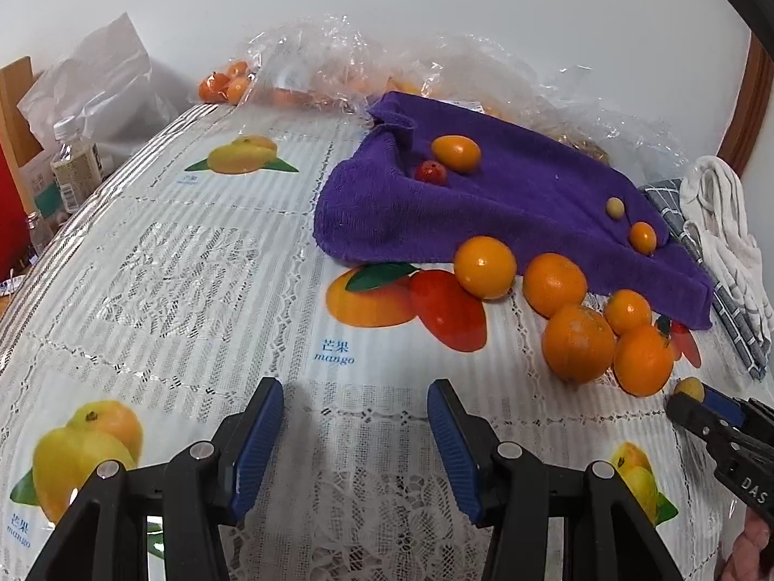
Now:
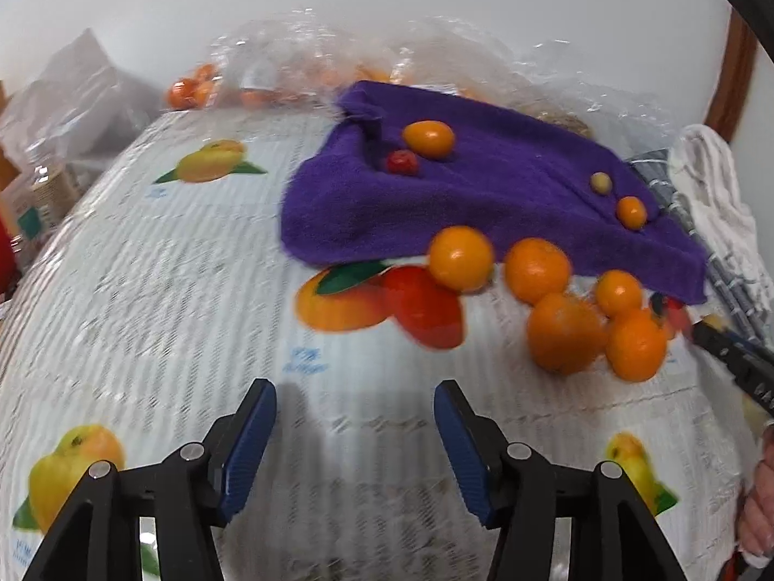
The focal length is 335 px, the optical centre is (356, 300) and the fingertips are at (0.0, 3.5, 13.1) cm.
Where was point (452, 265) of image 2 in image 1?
[477, 272]
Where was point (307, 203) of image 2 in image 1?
[344, 202]
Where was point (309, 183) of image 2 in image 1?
[345, 184]
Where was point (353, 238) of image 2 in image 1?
[385, 240]
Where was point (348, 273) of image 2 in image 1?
[378, 273]
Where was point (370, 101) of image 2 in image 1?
[402, 111]
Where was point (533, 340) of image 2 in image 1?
[549, 349]
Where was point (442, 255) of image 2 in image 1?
[468, 262]
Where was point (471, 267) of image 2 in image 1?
[494, 276]
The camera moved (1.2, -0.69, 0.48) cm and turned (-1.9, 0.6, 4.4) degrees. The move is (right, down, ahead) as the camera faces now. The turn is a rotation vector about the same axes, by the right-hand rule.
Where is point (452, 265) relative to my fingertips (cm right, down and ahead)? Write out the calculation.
In image 1: (477, 272)
Lens distortion: too large to triangulate
Estimated depth ≈ 15.3 cm
Right of the camera ≈ 4.6 cm
Down from the camera ≈ -1.7 cm
Offset = (right, down, depth) − fingertips = (4.6, -1.7, 15.3) − (0.0, 3.5, 13.1) = (4.6, -5.2, 2.2) cm
Between the fingers? no
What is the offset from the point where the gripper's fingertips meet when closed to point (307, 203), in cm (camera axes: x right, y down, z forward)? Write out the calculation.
In image 1: (344, 202)
Lens distortion: small
Corrected for the turn = (344, 202) rotated by (1.9, -0.6, -4.4) degrees = (332, 191)
Disparity in x = 332 − 307 = 25 px
Pixels from centre = 332 − 356 = -24 px
Depth = (focal length × move right − pixels from centre × move ahead) / disparity = (335 × 1.2 − (-24) × 0.48) / 25 = (402 − (-11.52)) / 25 = 413.52 / 25 = 16.5 cm
Right of the camera ≈ -2.5 cm
Down from the camera ≈ -5.0 cm
Offset = (right, down, depth) − fingertips = (-2.5, -5.0, 16.5) − (0.0, 3.5, 13.1) = (-2.5, -8.5, 3.4) cm
Between the fingers? no
